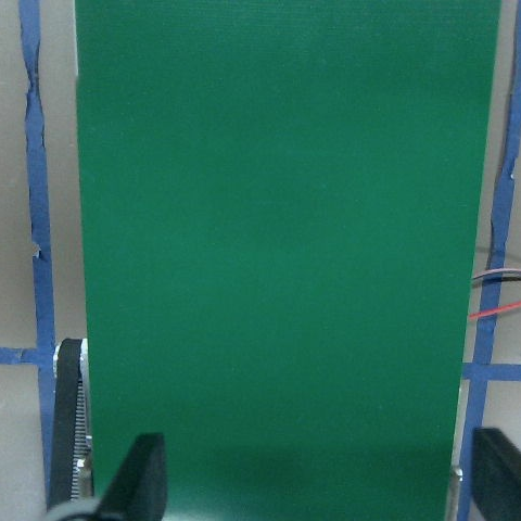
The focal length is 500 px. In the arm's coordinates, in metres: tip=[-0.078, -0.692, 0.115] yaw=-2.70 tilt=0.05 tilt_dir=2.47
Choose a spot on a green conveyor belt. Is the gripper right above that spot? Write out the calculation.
Green conveyor belt: at (281, 151)
Going straight down, the gripper lands at: (304, 386)
Offset right in the image ≈ -0.008 m
Offset up in the image ≈ 0.092 m
Image right, in the arm's axes = (cos(yaw), sin(yaw)) = (cos(-2.70), sin(-2.70)) = (-0.904, -0.427)
Image up, in the arm's axes = (-sin(yaw), cos(yaw)) = (0.427, -0.904)
Move = offset right · image right + offset up · image up = -0.008 · (-0.904, -0.427) + 0.092 · (0.427, -0.904) = (0.047, -0.080) m
New position = tip + move = (-0.078, -0.692) + (0.047, -0.080) = (-0.031, -0.772) m
Length of the move = √(0.047² + (-0.080)²) = 0.093 m
Lined up (within 0.02 m)? 0.093 ≥ 0.02, so no
